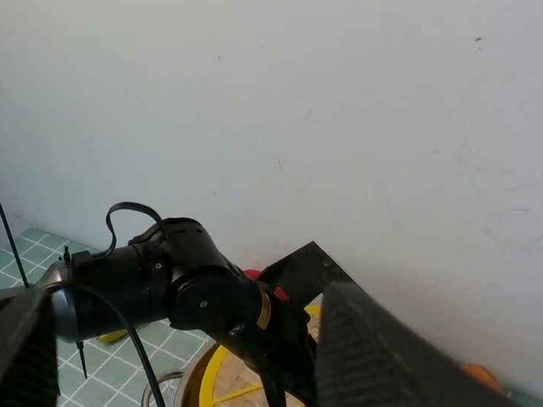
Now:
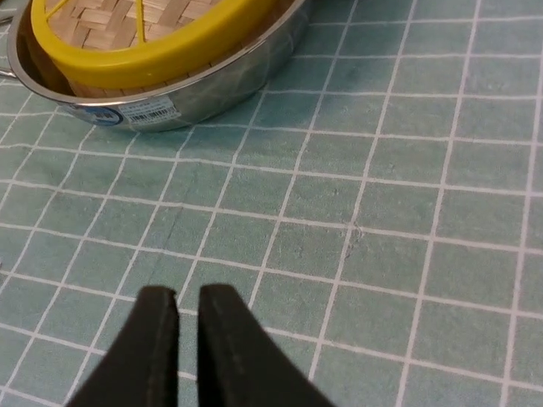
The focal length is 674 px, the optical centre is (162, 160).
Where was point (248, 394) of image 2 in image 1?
on the gripper
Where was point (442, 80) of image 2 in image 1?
out of view
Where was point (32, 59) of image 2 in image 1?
out of view
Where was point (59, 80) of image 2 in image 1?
out of view
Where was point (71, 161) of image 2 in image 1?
out of view
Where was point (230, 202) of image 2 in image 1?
out of view
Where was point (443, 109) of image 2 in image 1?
out of view
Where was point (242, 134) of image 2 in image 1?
out of view
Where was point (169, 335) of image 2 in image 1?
on the gripper
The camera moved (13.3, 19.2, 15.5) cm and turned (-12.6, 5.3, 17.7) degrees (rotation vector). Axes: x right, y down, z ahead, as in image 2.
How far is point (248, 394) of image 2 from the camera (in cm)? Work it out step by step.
Match in image 1: it moves with the camera, so can't triangulate
Estimated depth ≈ 8.2 cm
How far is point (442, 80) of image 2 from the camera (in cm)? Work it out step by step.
Match in image 1: out of view, so can't triangulate
Estimated depth ≈ 47.9 cm
